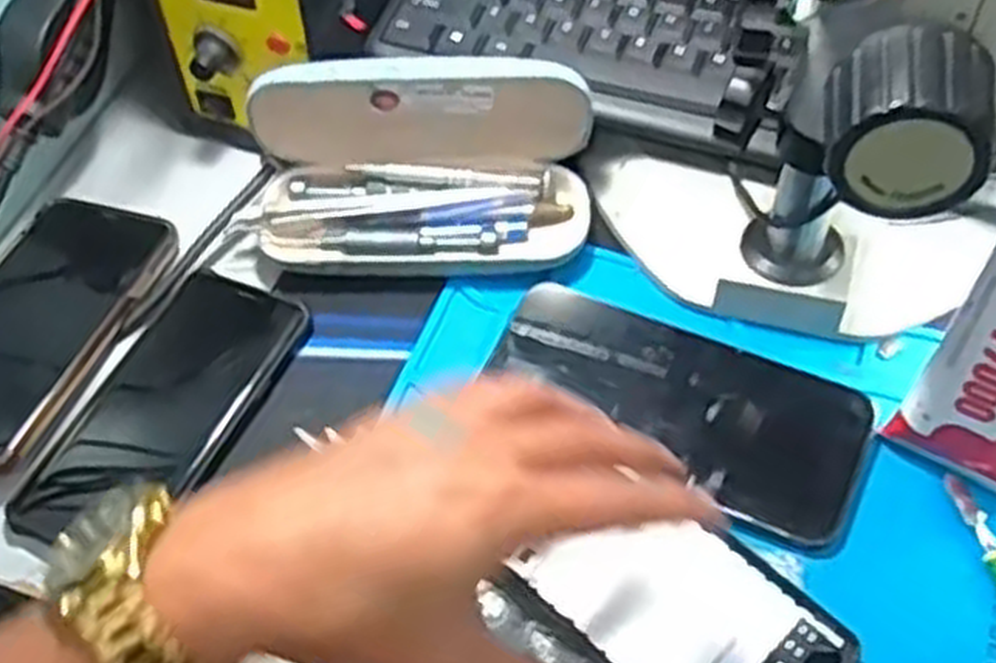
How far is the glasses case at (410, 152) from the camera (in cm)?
51.2
